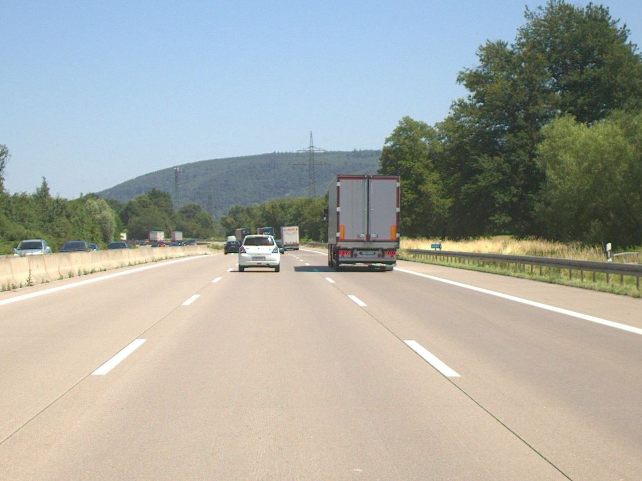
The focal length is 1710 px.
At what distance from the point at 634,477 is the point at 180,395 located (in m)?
6.13

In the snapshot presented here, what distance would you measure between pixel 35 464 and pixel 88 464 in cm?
35

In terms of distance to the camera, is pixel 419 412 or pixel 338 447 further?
pixel 419 412

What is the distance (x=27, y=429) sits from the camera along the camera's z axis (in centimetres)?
1293

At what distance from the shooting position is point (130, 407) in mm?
14612

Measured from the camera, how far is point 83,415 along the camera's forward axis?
14139 mm

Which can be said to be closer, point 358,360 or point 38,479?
point 38,479

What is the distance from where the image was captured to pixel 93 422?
44.6 ft

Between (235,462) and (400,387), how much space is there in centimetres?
564

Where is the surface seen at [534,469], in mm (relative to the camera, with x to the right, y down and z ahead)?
(1378, 1466, 11034)

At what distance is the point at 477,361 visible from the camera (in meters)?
20.0

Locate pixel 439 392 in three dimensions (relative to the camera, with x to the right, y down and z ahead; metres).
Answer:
(1.11, 1.42, 16.11)

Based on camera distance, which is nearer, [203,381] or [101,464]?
[101,464]

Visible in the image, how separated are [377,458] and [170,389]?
528 centimetres

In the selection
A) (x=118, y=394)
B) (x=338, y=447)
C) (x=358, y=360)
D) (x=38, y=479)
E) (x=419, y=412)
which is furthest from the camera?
(x=358, y=360)

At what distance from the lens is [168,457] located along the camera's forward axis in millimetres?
11350

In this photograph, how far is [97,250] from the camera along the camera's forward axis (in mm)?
64620

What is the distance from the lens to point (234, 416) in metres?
14.1

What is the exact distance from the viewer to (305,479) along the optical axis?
34.6 feet

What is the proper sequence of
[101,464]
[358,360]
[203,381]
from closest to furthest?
[101,464]
[203,381]
[358,360]

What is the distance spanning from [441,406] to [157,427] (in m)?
2.94

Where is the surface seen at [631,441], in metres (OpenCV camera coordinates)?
(2.28, 1.46, 12.56)

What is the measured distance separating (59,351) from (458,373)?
5660mm
